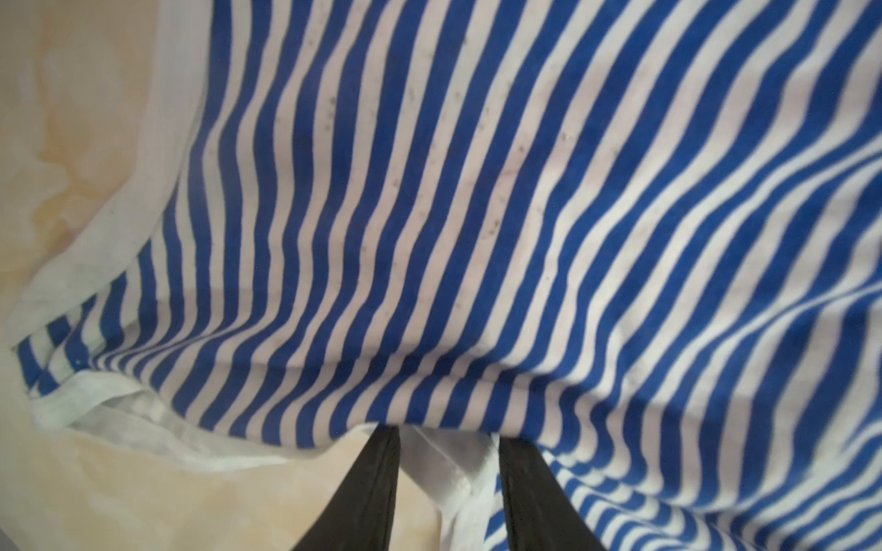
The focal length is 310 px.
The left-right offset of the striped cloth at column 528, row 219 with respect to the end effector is 21 mm to the right.
